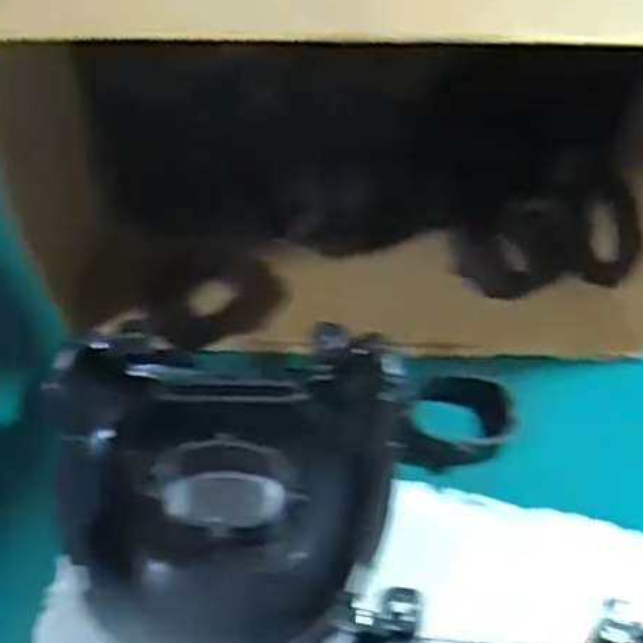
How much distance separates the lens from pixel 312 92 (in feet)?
1.314

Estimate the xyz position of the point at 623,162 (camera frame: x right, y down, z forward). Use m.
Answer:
(0.136, -0.068, 0.421)

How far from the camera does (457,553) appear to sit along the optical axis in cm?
35.2

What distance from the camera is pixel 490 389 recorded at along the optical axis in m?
0.389

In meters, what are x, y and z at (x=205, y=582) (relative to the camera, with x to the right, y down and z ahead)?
(-0.042, 0.094, 0.305)

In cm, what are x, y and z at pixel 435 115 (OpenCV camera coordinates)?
(4.9, -8.7, 41.3)

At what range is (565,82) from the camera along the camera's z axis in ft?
1.358

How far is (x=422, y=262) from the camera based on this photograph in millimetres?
426

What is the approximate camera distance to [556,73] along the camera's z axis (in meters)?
0.413

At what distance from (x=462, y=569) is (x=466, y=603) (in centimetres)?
1.4

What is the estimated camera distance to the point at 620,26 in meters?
0.295

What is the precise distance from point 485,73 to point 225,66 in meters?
0.112

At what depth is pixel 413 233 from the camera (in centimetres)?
42.7

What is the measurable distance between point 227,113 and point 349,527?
0.624 ft

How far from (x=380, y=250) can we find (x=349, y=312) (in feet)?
0.109

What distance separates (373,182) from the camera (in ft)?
1.368
